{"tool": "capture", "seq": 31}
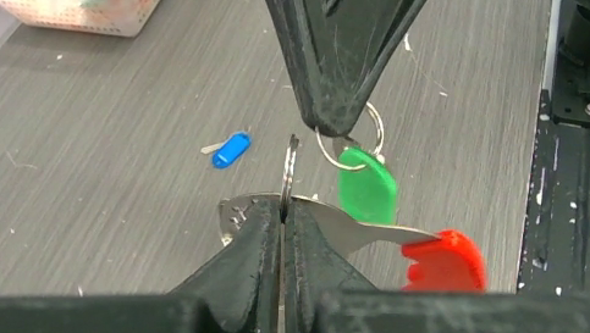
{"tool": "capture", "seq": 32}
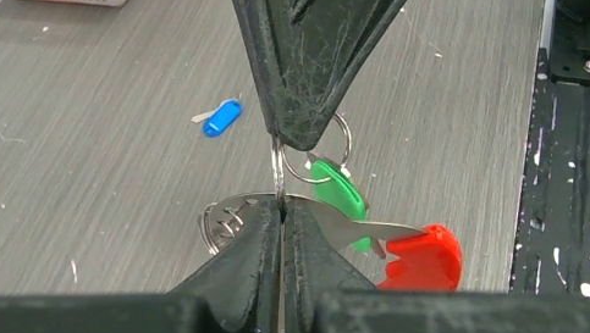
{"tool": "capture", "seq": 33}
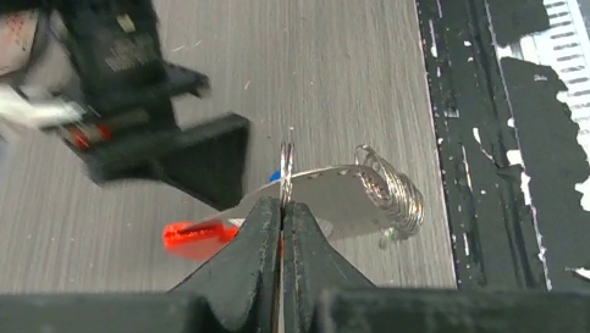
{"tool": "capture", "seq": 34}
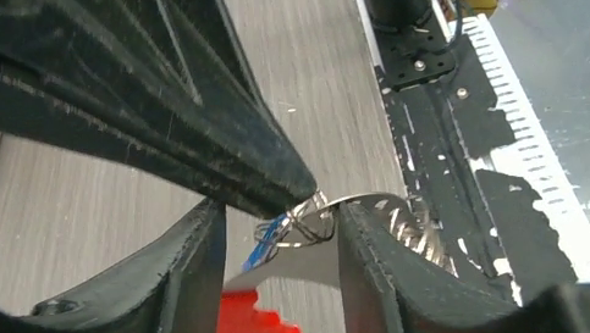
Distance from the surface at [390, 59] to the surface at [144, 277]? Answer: About 50.4 cm apart.
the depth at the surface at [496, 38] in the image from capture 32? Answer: It's about 55.2 cm away.
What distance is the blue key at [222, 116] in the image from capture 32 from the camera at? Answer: Depth: 55.1 cm.
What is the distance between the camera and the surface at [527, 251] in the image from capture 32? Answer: It's 43.3 cm away.
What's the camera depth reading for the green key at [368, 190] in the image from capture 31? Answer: Its depth is about 16.9 cm.
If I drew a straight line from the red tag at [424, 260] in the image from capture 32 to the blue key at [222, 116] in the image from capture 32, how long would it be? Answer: That's roughly 39.7 cm.
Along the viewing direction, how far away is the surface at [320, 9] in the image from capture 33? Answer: It's roughly 53.6 cm from the lens.
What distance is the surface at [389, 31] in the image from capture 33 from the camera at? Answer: Maybe 49.3 cm.
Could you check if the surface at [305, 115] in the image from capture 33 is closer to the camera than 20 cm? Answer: No.
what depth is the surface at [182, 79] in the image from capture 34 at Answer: About 12.0 cm from the camera.
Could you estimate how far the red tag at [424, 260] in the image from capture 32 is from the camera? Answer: Depth: 18.2 cm.
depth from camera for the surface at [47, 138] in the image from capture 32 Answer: Its depth is about 58.0 cm.
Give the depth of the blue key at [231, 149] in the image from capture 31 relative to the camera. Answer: The depth is 56.2 cm.
